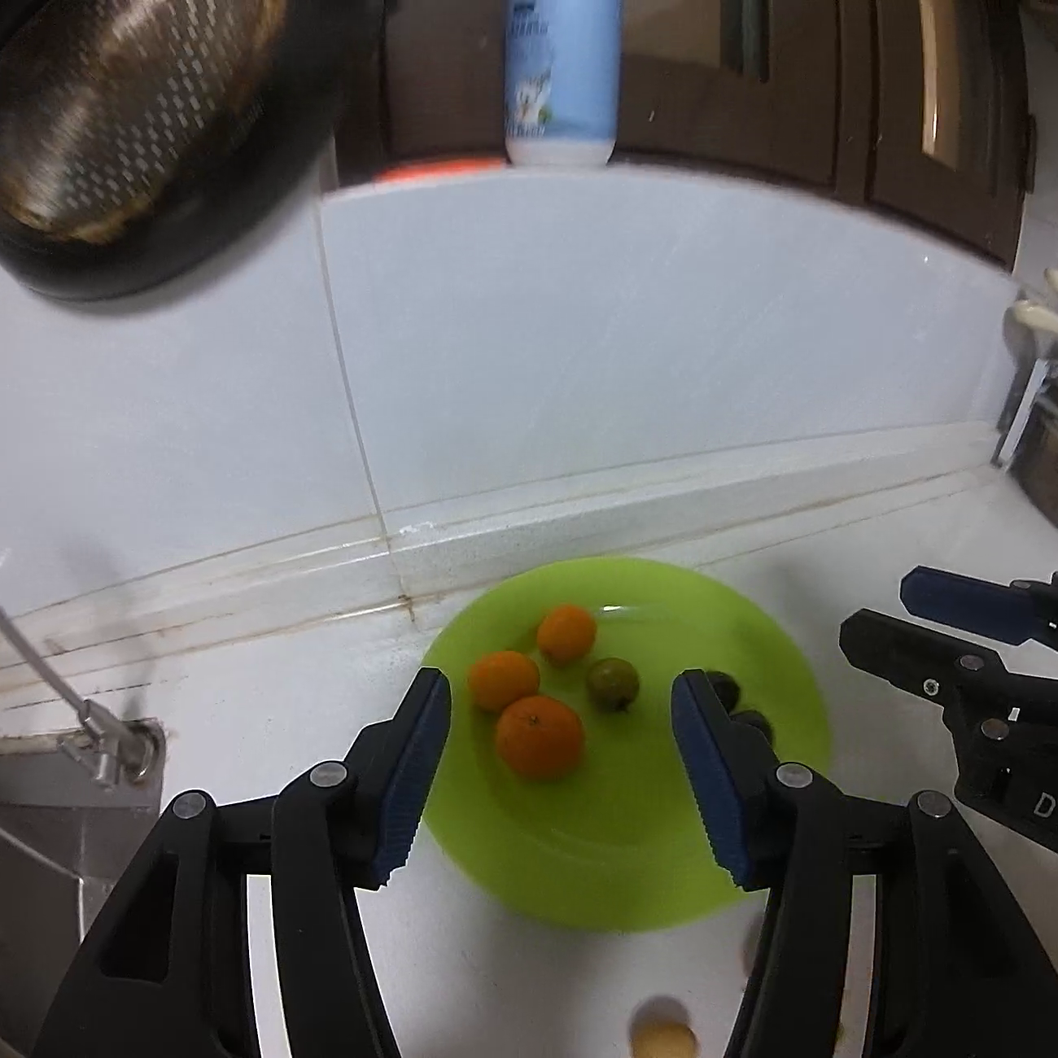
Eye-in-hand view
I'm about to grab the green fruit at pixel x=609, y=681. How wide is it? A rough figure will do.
3 cm

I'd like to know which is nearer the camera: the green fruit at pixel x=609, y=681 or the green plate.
the green plate

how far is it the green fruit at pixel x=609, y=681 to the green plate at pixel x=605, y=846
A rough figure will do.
8 cm

